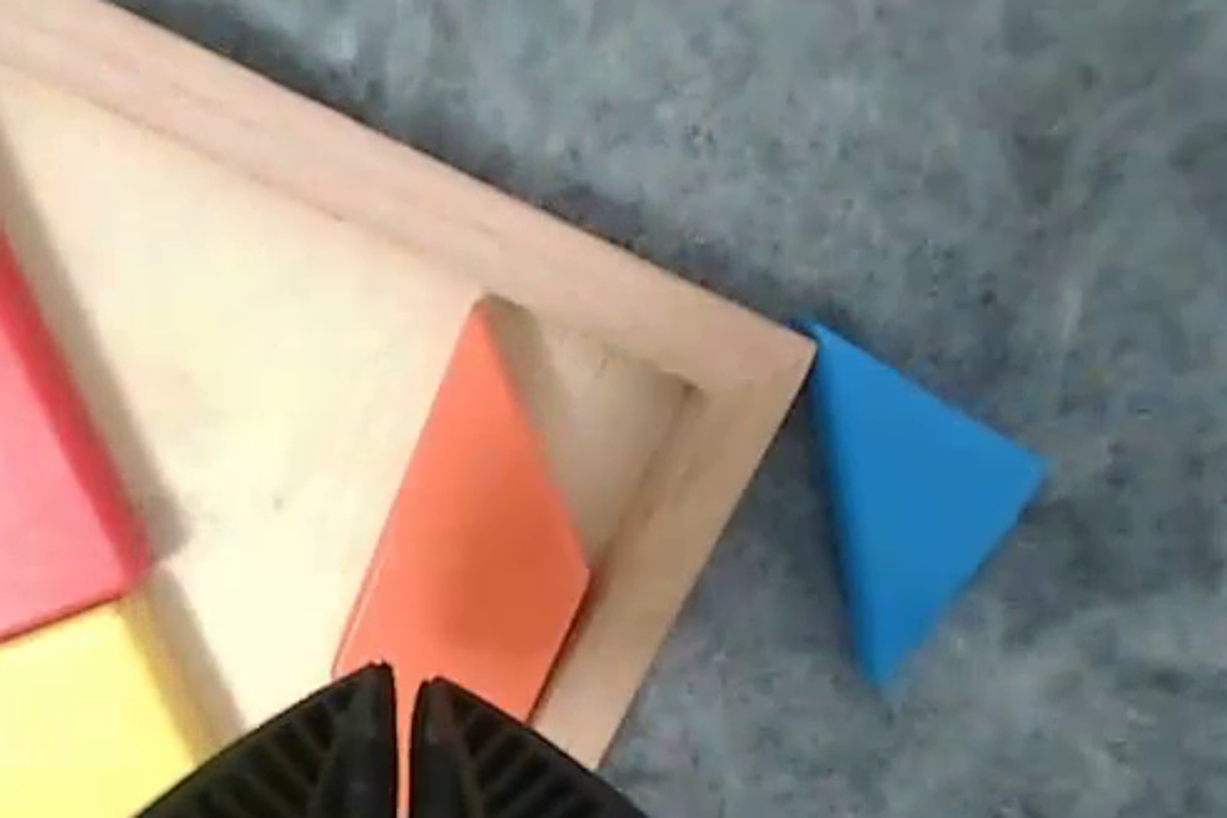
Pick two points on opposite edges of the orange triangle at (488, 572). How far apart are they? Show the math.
Actual span ≈ 2.6 cm
Edge pixels: (384, 531), (576, 608)
Span in pixels = √((576 − 384)² + (608 − 531)²) = 207 px
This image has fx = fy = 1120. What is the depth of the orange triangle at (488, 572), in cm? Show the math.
Distance from the camera = focal length × actual span / span in pixels = 1120 × 2.6 / 207 = 14.1 cm
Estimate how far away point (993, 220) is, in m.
0.136
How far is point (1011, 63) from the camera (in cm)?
13.1
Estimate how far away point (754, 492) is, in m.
0.146
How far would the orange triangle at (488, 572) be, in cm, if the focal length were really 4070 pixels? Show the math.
Distance from the camera = focal length × actual span / span in pixels = 4070 × 2.6 / 207 = 51.1 cm
